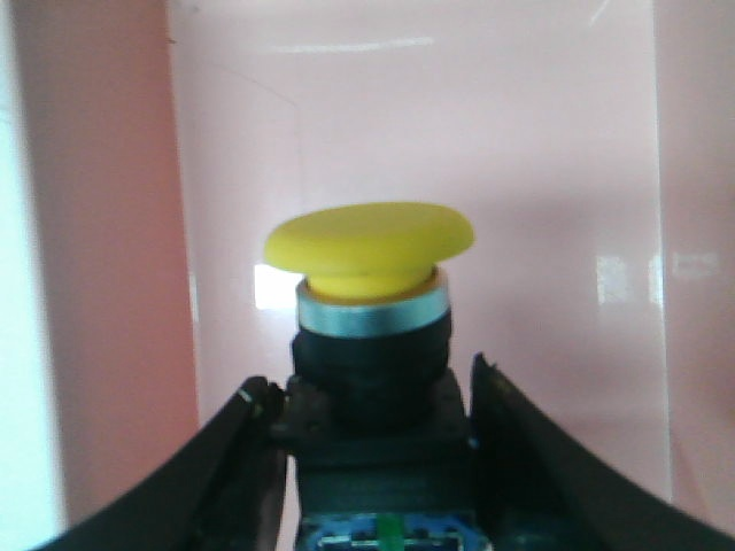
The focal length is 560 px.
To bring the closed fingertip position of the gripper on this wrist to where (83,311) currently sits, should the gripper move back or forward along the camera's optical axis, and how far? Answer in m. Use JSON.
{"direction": "forward", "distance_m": 0.076}

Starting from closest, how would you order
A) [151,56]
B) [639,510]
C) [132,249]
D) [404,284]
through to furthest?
[639,510] → [404,284] → [132,249] → [151,56]

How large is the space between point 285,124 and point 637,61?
0.517 ft

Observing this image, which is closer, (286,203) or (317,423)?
(317,423)

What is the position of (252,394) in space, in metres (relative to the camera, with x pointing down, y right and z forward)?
(0.023, -0.019, 0.098)

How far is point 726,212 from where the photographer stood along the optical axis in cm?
20.9

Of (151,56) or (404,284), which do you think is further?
(151,56)

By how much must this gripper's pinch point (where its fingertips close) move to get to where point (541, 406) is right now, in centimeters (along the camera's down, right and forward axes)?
(3.3, 7.7, 13.9)

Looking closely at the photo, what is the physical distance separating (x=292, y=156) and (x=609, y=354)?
16.9 cm

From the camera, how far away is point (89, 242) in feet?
0.649

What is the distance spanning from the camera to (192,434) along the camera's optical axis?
0.864ft

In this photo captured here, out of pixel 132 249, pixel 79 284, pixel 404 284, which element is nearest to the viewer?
pixel 404 284

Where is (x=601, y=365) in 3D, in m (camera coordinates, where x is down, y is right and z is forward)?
(0.046, 0.106, 0.254)

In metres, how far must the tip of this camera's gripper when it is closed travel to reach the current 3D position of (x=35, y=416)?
0.123

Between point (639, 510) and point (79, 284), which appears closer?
point (639, 510)

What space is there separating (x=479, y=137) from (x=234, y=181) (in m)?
0.114

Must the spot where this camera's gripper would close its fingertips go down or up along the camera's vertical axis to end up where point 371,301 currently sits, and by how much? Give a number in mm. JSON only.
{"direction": "up", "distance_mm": 25}

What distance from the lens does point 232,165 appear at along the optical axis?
0.867 ft

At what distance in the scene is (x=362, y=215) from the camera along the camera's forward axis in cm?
10.2

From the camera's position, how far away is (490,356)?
10.18 inches

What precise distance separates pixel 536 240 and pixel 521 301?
28 mm

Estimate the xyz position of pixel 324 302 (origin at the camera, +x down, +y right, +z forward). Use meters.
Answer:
(0.007, -0.007, 0.094)

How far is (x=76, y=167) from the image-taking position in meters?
0.193

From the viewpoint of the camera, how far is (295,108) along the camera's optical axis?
0.262 meters

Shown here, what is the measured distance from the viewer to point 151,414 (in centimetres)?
23.0

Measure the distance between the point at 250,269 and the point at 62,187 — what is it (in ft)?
0.311

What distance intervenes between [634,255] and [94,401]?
22.5 cm
